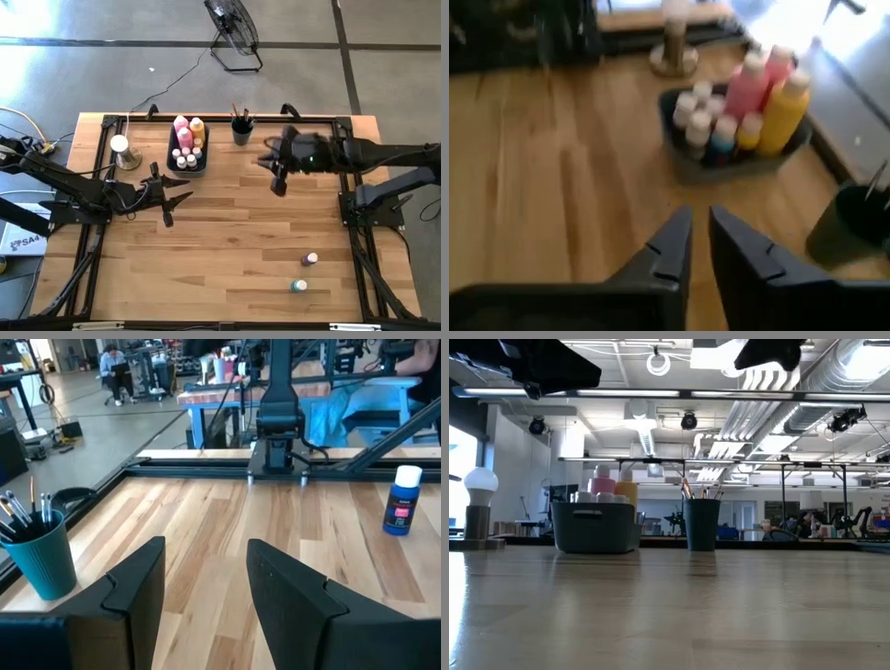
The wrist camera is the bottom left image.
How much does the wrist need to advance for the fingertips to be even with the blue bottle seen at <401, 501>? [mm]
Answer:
295 mm
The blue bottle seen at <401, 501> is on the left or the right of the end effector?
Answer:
Right
